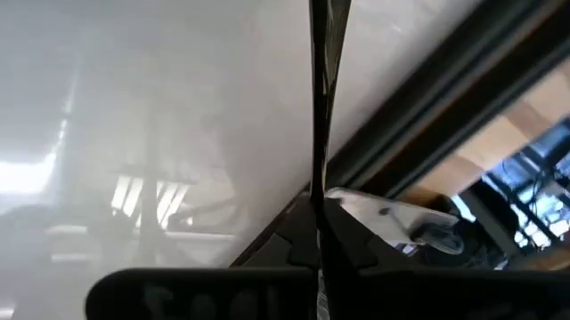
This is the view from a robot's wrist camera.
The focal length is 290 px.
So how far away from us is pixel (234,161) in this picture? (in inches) 6.4
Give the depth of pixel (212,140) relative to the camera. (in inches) 5.9
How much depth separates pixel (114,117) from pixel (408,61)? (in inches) 0.8
